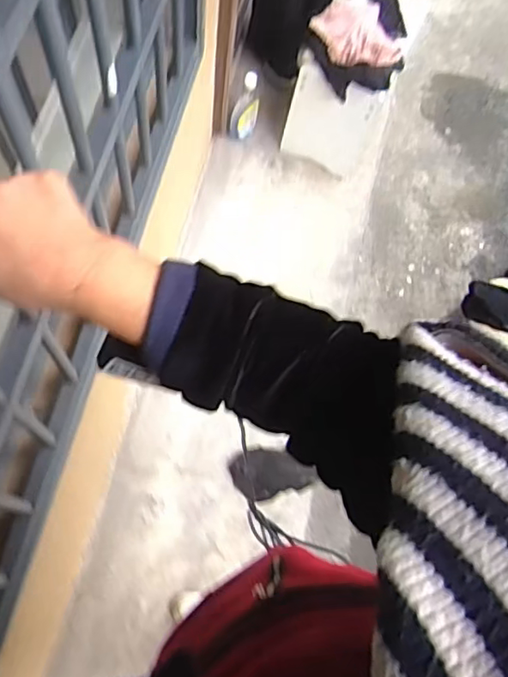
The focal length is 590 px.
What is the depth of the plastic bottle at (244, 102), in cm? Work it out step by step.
Edge pixels: (254, 70), (238, 139)
Real span ≈ 20.6 cm
Apparent span = √((254 - 238)² + (139 - 70)²) = 71 px
Distance = focal length × real span / apparent span = 590 × 20.6 / 71 = 171.2 cm
